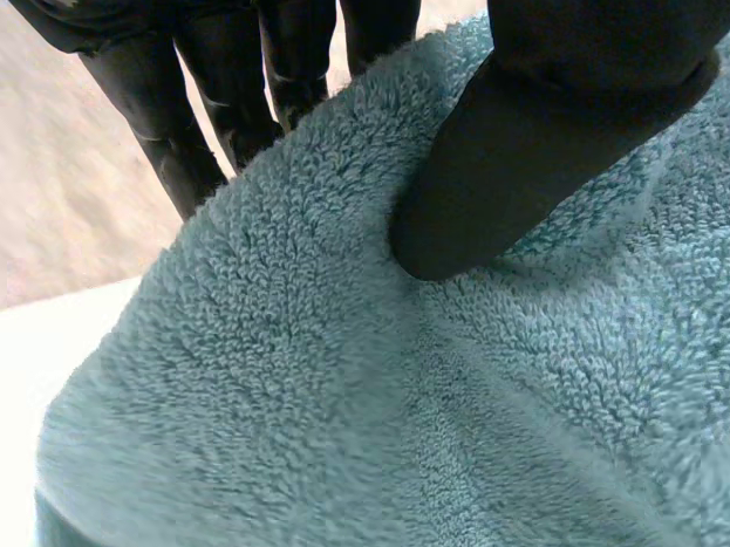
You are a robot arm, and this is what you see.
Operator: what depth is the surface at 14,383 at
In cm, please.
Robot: Close to 39.1 cm.
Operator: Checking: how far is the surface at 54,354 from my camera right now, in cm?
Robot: 43.7 cm from the camera.
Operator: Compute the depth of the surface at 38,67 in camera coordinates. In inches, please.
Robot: That's 20.1 in.
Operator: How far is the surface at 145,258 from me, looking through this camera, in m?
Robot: About 0.621 m from the camera.
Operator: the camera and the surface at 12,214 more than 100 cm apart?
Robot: No.
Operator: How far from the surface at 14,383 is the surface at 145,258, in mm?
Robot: roughly 257 mm
